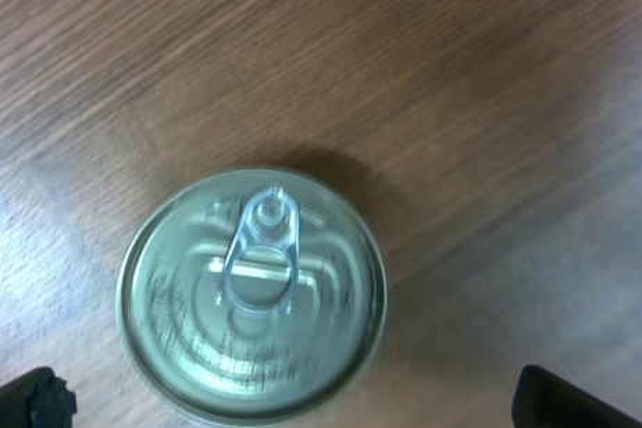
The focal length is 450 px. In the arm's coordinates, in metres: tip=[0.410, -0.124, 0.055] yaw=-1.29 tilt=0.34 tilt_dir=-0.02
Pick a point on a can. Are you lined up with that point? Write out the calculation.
Can: at (253, 286)
Where the gripper would land: (273, 333)
Error right in the image ≈ -0.005 m
Error up in the image ≈ 0.014 m
Image right, in the arm's axes = (cos(yaw), sin(yaw)) = (cos(-1.29), sin(-1.29)) = (0.277, -0.961)
Image up, in the arm's axes = (-sin(yaw), cos(yaw)) = (0.961, 0.277)
Move = error right × image right + error up × image up = -0.005 × (0.277, -0.961) + 0.014 × (0.961, 0.277) = (0.012, 0.009) m
New position = tip + move = (0.410, -0.124) + (0.012, 0.009) = (0.422, -0.115) m
Length of the move = √(0.012² + 0.009²) = 0.015 m
Lined up (within 0.02 m)? 0.015 < 0.02, so yes
